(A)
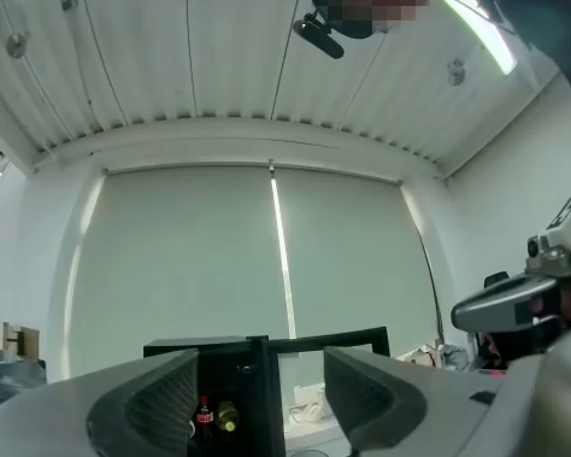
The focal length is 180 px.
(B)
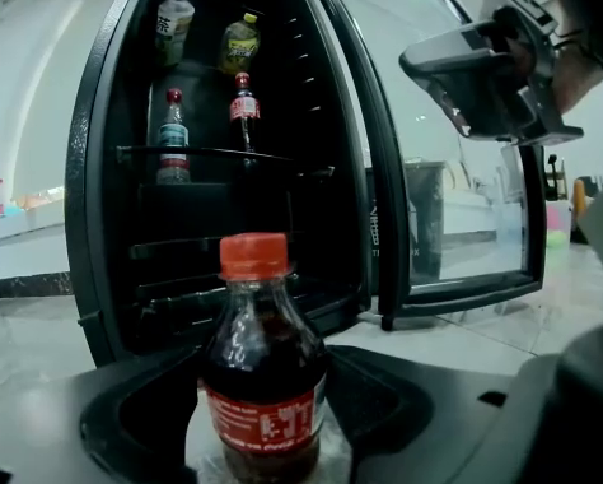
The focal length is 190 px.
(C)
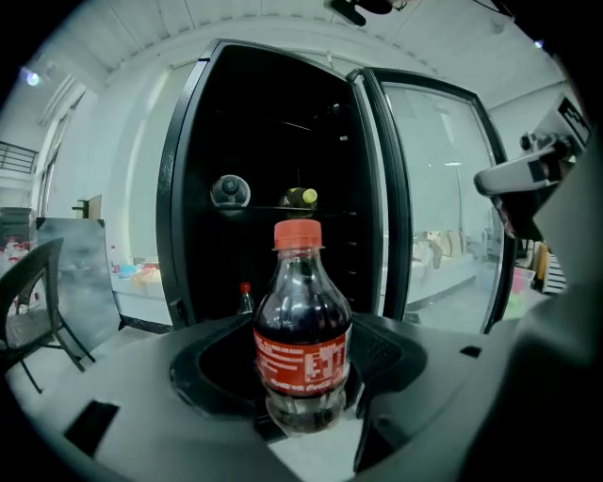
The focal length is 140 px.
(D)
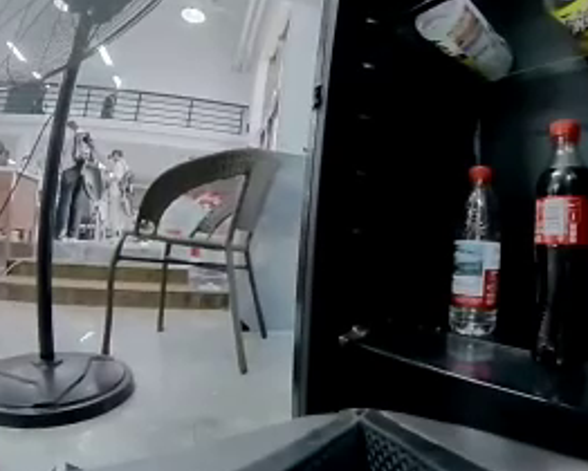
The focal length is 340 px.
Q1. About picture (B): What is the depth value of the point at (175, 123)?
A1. 0.29 m

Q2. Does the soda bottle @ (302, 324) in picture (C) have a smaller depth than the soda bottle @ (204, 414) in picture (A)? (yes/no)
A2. yes

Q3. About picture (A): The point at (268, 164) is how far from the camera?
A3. 1.96 m

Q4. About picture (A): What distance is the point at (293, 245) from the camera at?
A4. 1.57 m

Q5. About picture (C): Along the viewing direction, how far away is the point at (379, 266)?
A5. 0.28 m

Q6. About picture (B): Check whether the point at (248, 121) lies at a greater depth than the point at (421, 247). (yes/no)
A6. no

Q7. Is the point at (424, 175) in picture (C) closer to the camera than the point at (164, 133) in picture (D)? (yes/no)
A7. yes

